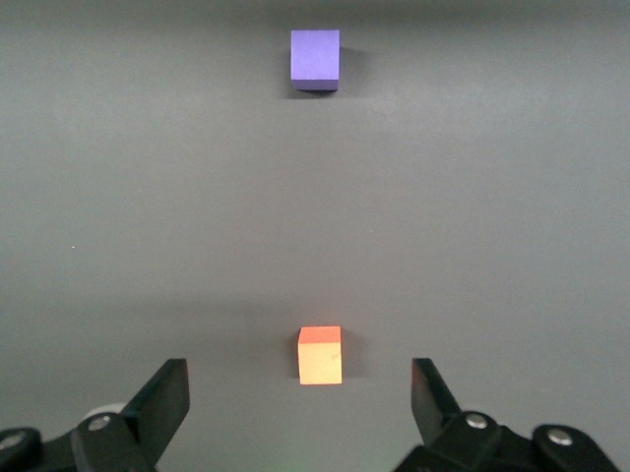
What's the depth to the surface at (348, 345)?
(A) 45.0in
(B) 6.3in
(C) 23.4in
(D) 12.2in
(C)
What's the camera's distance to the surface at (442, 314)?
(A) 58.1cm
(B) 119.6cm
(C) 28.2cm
(A)
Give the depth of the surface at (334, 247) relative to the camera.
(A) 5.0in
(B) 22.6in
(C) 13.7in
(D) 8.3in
(B)
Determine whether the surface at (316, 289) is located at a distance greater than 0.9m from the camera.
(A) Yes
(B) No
(B)
